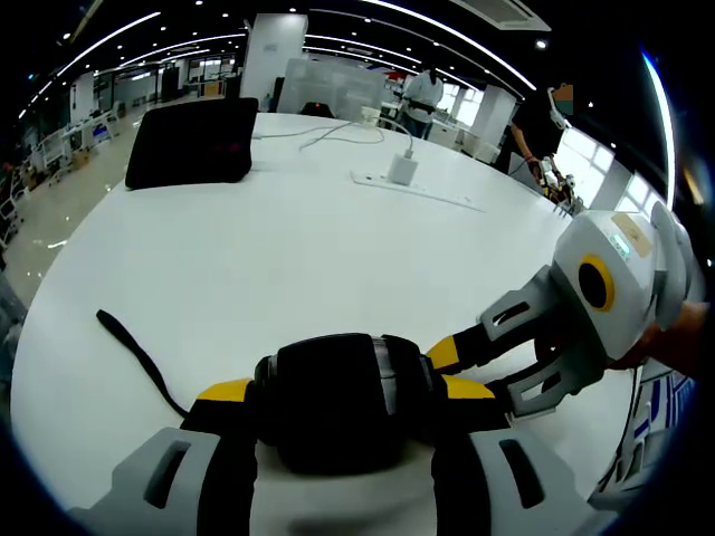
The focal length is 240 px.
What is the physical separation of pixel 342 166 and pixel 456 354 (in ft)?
1.32

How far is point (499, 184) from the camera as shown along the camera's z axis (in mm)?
766

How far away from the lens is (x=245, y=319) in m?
0.17

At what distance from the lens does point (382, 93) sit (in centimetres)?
83.9

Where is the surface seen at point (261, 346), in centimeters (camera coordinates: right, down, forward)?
(-6.7, 5.6, 16.4)

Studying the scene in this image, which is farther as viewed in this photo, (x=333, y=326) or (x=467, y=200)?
(x=467, y=200)

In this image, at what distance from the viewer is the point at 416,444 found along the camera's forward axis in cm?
13.2

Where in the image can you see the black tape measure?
(336, 362)

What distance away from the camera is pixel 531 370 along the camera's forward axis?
10.0 cm

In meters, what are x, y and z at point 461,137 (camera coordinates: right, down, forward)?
(2.820, -3.428, 4.807)

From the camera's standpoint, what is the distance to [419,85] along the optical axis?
2.01 metres

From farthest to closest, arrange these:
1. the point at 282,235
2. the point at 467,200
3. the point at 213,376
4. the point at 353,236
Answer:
1. the point at 467,200
2. the point at 353,236
3. the point at 282,235
4. the point at 213,376

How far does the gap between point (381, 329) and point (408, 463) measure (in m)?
0.12

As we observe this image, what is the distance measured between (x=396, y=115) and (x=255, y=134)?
9.771 ft

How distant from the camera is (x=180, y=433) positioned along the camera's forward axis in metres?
0.05

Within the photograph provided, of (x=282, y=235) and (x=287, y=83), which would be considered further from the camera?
(x=287, y=83)

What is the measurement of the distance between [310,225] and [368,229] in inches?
2.89

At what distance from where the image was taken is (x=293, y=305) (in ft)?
0.64
